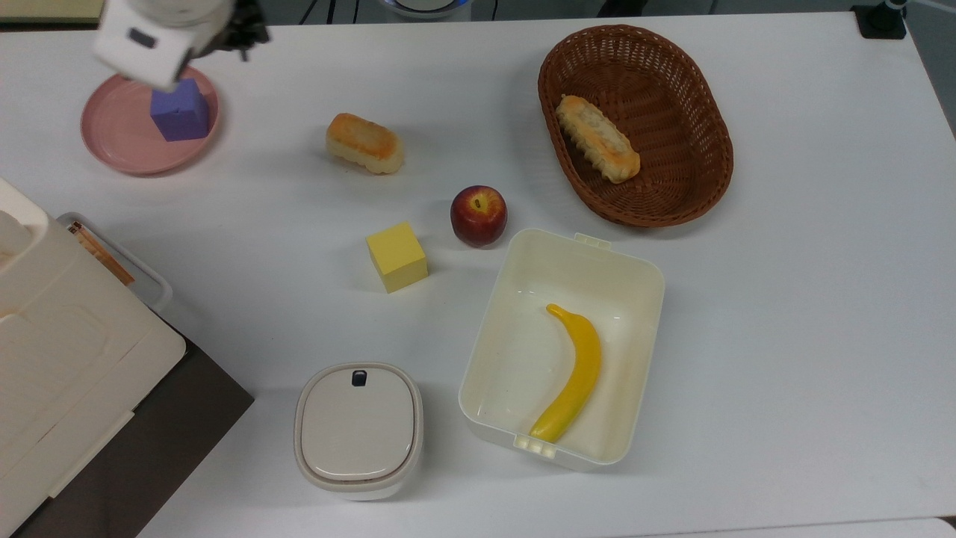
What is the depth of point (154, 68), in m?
0.533
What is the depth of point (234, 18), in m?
0.647
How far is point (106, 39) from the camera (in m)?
0.523
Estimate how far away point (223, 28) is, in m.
0.601
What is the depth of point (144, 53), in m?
0.529
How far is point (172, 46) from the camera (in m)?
0.532
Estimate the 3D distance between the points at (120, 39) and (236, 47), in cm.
16.4
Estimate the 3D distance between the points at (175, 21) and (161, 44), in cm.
2.3
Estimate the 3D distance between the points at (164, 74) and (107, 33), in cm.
4.9
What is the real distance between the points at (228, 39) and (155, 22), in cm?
15.9
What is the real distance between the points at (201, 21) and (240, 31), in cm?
17.4
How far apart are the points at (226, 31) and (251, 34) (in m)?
0.090
